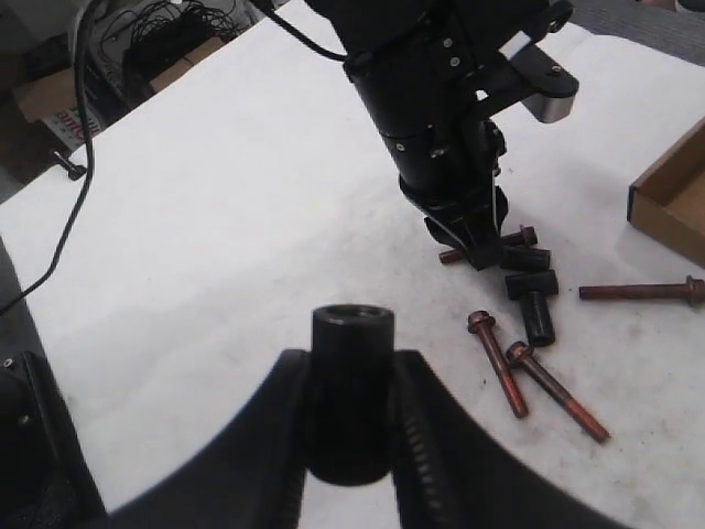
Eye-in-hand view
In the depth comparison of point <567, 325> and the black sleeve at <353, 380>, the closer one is the black sleeve at <353, 380>.
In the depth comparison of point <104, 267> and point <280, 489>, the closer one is point <280, 489>.
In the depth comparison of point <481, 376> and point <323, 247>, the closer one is point <481, 376>.
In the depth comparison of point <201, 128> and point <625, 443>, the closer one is point <625, 443>.
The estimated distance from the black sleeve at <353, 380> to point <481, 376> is 11.3 inches.
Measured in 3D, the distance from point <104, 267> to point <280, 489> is 21.4 inches.
